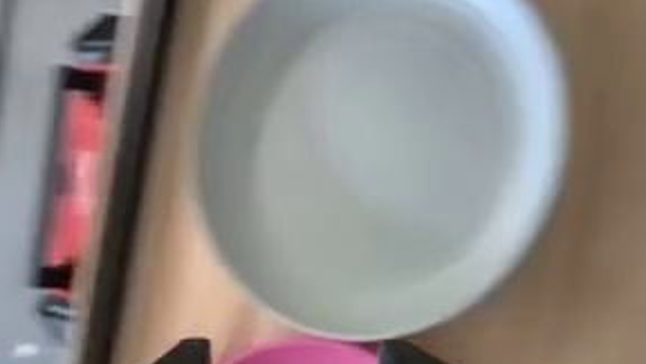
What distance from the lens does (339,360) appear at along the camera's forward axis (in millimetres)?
360

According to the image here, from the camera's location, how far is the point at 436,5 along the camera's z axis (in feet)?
1.207

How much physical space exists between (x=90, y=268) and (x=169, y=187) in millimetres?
74

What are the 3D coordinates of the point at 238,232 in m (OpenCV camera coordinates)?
(-0.047, 0.028, 0.398)

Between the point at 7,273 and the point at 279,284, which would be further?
the point at 7,273

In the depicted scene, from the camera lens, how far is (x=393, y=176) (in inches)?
14.73

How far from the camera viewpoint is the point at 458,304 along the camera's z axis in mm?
328

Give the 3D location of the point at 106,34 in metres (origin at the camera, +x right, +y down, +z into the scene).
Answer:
(-0.332, -0.224, 1.099)

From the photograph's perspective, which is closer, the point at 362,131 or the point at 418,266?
the point at 418,266

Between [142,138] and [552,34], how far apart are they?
239 millimetres

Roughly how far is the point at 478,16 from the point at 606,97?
0.221 ft

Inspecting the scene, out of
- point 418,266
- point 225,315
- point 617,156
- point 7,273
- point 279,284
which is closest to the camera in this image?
point 617,156

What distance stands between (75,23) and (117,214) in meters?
1.397

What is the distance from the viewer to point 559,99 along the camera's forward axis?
319 mm

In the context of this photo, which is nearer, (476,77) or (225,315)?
(476,77)

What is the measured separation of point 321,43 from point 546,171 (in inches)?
5.57

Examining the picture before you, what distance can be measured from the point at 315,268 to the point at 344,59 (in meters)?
0.111

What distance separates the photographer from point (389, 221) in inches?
14.65

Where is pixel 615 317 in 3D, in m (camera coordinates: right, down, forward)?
(0.124, 0.059, 0.324)

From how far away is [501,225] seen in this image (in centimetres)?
33.7

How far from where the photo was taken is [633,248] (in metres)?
0.324

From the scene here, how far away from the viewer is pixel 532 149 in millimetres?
333

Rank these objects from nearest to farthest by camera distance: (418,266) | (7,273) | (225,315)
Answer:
1. (418,266)
2. (225,315)
3. (7,273)
